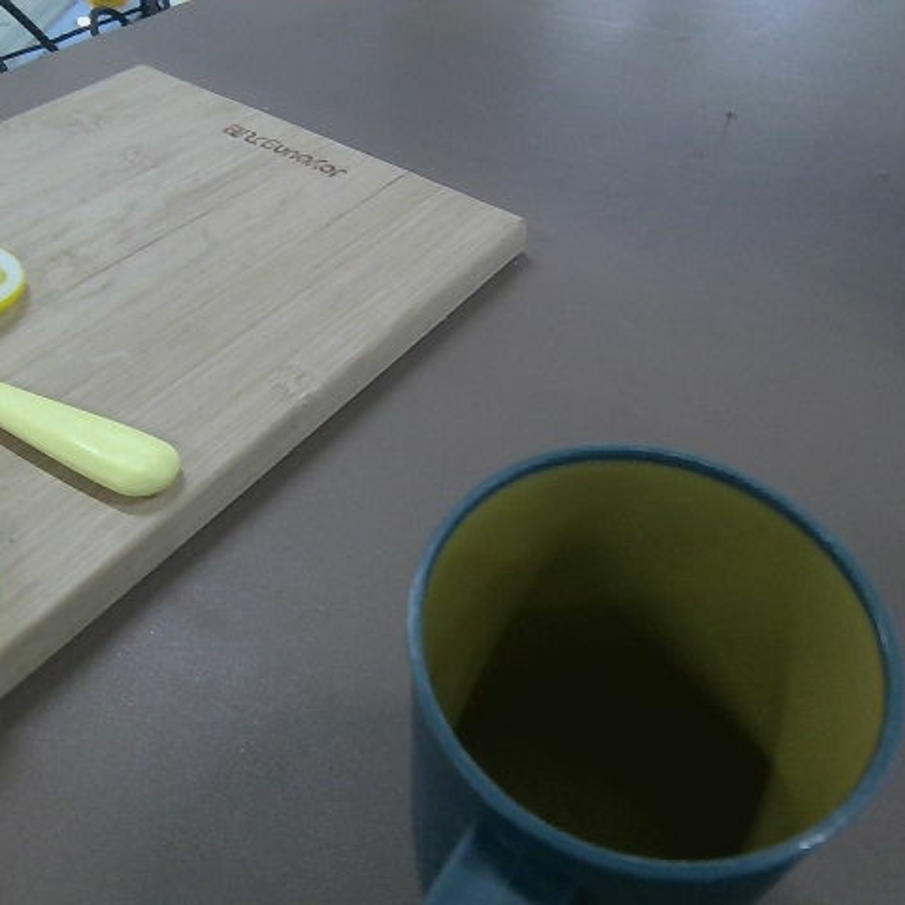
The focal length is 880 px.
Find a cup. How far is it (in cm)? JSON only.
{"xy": [658, 670], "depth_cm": 20.4}
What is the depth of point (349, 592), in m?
0.26
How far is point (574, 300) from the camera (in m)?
0.37
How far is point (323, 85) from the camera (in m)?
0.50
